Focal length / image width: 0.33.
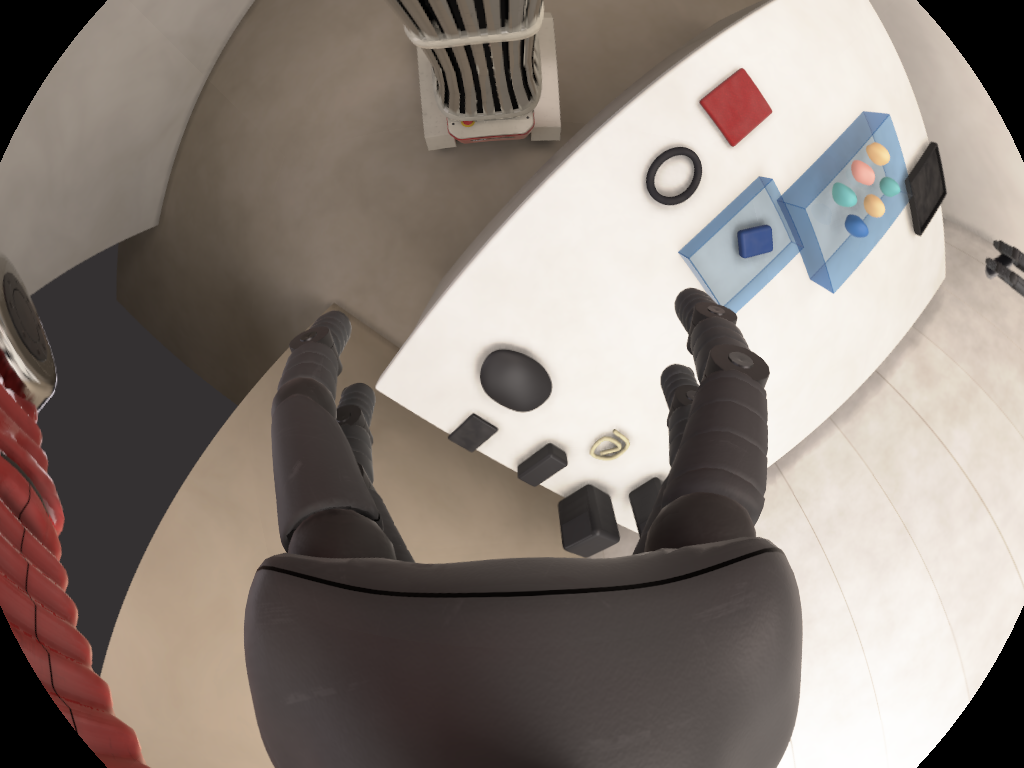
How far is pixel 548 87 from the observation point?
0.83 meters

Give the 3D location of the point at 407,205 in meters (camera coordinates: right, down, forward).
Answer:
(-0.427, -0.729, 1.195)

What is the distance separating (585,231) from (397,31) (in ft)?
4.12

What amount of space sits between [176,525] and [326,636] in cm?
95.6

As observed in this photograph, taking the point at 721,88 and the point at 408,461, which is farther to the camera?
the point at 408,461

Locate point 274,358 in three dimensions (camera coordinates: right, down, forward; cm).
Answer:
(-136.9, -14.7, 160.0)

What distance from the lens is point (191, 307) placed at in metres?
1.36

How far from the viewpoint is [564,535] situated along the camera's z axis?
883 mm

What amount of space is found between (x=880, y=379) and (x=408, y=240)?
2035 mm

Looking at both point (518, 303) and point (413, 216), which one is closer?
point (518, 303)

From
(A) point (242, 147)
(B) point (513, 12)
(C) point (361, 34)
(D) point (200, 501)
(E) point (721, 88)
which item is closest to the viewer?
(B) point (513, 12)

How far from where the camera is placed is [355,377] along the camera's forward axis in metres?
1.26

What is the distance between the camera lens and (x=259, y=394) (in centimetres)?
88.0

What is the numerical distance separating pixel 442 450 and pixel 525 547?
0.54 metres

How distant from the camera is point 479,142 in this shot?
1057mm

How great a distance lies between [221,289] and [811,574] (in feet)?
9.63

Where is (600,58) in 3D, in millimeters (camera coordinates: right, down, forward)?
(341, -1254, 828)

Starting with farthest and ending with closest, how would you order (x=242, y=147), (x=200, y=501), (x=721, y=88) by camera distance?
1. (x=242, y=147)
2. (x=200, y=501)
3. (x=721, y=88)

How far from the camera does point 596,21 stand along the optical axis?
72.0 cm

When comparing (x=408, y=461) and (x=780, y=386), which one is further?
(x=408, y=461)

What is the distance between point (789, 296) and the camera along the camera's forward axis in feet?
1.97

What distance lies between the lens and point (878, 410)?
70.9cm

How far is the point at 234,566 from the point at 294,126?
1.61m
